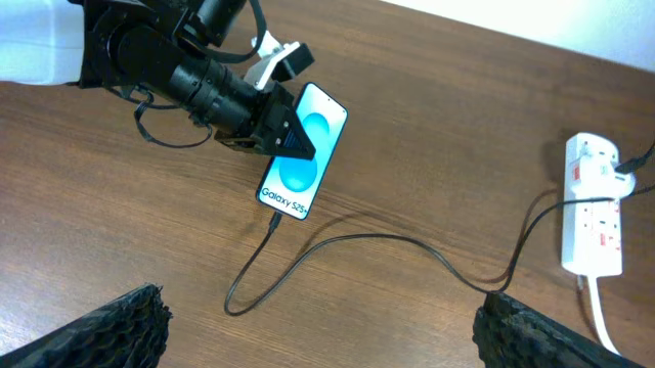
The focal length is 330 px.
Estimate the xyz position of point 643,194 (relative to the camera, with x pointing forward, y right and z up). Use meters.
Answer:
(0.484, 0.469, -0.017)

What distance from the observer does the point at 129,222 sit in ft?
1.399

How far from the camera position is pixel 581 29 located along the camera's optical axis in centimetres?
54.3

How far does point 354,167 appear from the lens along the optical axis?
1.556 ft

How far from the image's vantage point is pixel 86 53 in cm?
20.1

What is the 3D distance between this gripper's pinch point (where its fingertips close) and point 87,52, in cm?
21.4

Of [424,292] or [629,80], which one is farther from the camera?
[629,80]

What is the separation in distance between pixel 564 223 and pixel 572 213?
18mm

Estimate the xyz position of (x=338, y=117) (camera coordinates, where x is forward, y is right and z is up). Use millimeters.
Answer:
(440, 18, 87)

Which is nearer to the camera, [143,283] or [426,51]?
[143,283]

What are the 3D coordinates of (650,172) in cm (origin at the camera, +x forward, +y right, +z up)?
(50.0, 49.4, 1.7)

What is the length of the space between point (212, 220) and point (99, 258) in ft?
0.465

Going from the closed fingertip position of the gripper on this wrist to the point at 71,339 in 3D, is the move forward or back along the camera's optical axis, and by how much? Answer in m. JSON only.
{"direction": "back", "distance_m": 0.033}

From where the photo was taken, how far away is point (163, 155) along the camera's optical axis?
0.464 m

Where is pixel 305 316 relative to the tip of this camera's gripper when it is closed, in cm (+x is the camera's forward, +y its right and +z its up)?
(30.2, -2.3, -12.5)

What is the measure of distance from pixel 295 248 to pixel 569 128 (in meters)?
0.468

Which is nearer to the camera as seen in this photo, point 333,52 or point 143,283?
point 143,283

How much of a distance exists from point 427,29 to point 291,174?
38.7cm

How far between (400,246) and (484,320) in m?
0.348

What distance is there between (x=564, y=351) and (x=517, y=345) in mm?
16

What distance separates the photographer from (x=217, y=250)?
41.9 cm

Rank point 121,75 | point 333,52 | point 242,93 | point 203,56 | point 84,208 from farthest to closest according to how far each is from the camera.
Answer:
point 333,52 > point 84,208 > point 242,93 > point 203,56 > point 121,75

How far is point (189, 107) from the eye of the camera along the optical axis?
0.303 metres

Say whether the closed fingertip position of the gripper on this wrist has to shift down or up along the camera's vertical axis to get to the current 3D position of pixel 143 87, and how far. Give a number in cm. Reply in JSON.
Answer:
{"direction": "up", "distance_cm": 11.0}

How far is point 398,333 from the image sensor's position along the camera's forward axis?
39.5 centimetres

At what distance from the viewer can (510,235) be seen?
449 millimetres

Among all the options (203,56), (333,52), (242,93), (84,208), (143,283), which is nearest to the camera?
(203,56)
